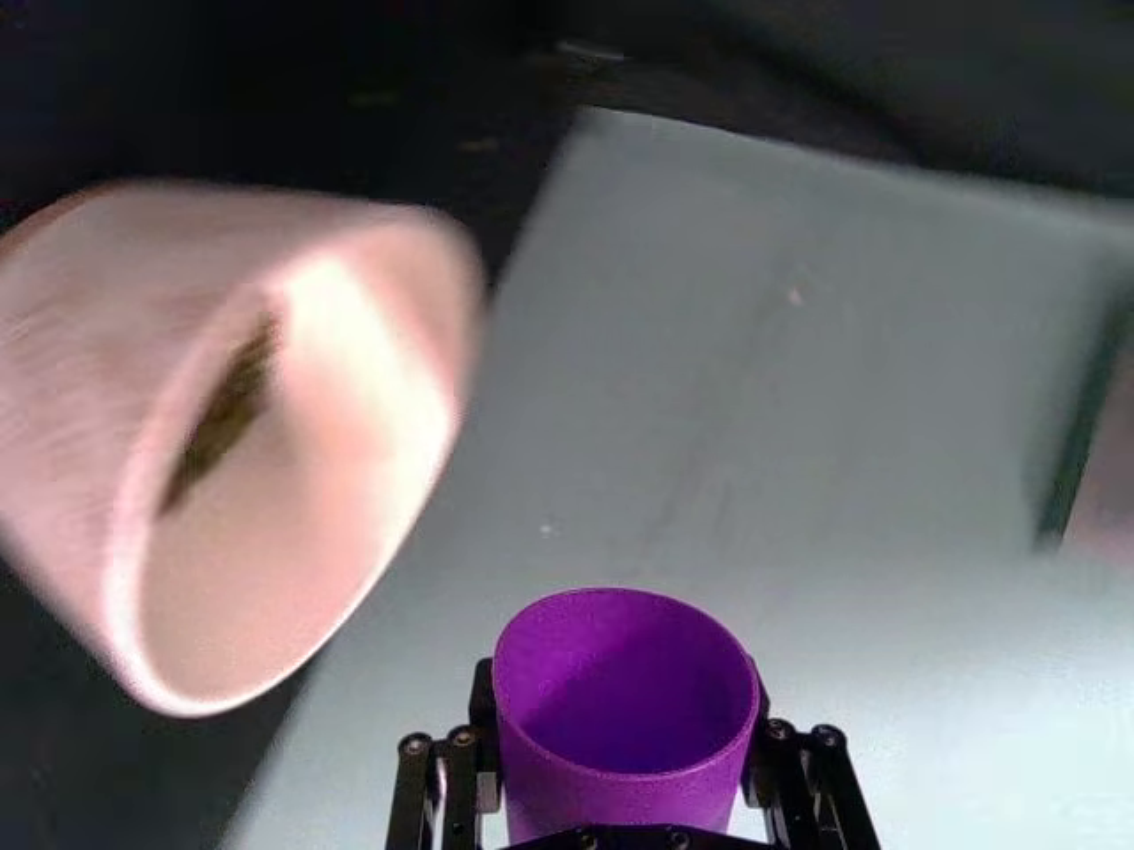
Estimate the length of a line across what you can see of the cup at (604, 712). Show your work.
Actual span ≈ 5.2 cm
Opposite edges: (496, 718), (767, 704)
Apparent span = √((767 − 496)² + (718 − 704)²) = 271 px
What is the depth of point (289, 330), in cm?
23.3
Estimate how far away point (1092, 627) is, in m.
0.645
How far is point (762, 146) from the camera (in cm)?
77.8
